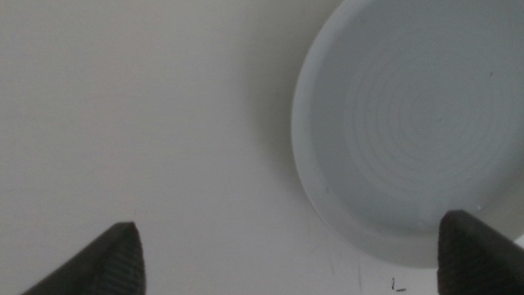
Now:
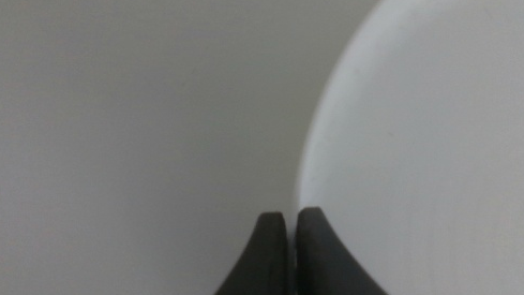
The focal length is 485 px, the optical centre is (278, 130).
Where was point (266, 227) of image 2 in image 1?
on the gripper
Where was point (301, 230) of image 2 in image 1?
on the gripper
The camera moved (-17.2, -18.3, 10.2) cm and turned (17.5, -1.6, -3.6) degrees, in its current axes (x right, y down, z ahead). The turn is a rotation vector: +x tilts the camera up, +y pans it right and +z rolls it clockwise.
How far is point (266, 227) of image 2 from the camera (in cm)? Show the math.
In image 1: it moves with the camera, so can't triangulate
Estimated depth ≈ 10.8 cm
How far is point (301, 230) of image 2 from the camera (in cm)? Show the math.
In image 1: it moves with the camera, so can't triangulate
Estimated depth ≈ 10.8 cm
